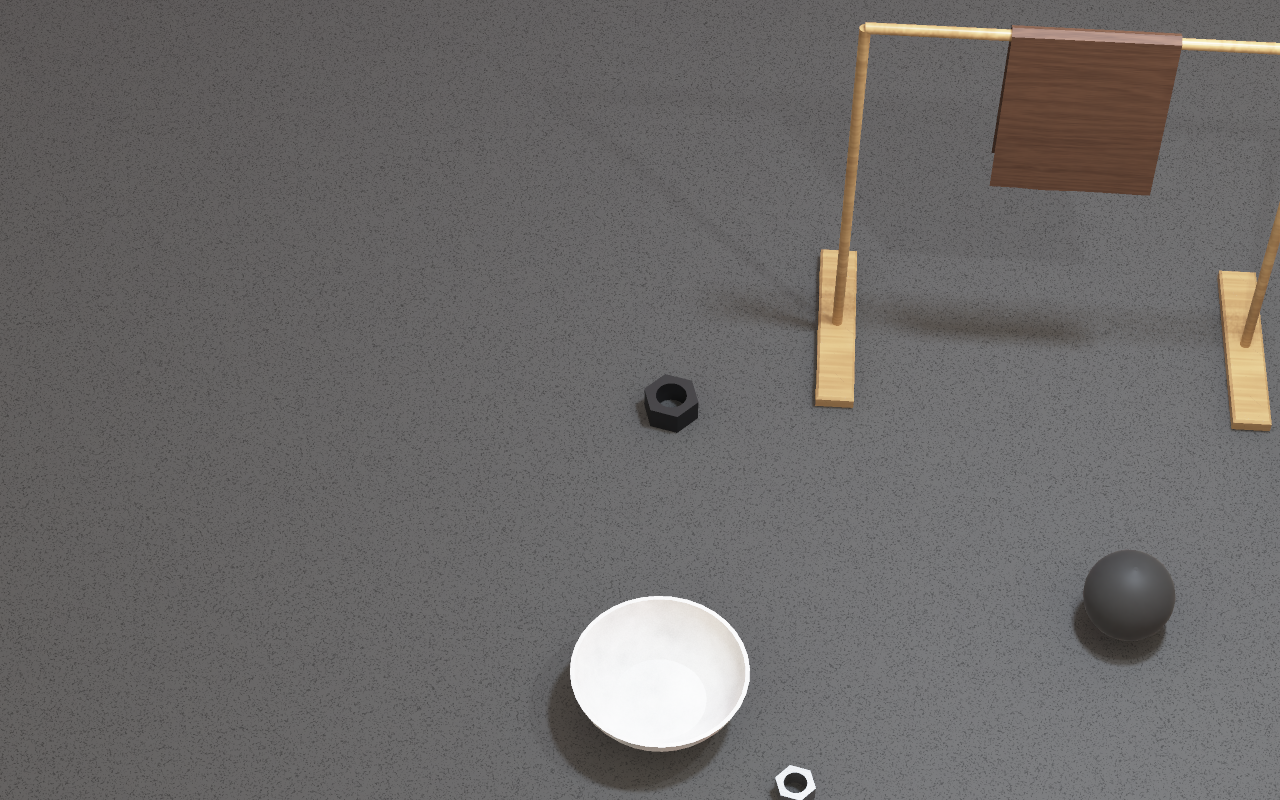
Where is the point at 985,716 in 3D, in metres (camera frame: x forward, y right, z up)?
(1.906, 0.250, -0.229)

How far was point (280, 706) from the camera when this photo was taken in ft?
6.263

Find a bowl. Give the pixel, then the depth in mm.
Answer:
(659, 673), 1923 mm

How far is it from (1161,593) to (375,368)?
25.35 inches

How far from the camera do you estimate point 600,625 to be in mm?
1909

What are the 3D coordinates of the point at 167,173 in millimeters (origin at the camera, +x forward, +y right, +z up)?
(2244, -402, 193)

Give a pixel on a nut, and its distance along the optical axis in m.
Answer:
(671, 392), 2.083 m

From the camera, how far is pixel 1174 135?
7.473ft

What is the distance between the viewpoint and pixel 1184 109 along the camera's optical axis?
2298 millimetres

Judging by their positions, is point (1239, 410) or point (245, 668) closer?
point (245, 668)

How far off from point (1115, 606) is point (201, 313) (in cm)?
77.2

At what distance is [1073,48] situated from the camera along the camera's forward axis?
1.870 metres

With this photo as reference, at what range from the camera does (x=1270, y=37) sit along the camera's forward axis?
2355 millimetres

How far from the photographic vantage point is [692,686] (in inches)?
75.45

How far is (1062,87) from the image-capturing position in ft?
6.230

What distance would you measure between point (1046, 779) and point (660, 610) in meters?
0.301

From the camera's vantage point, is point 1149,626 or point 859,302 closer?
point 1149,626

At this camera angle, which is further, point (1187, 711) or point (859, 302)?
point (859, 302)

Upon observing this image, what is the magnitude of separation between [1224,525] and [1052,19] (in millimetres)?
568
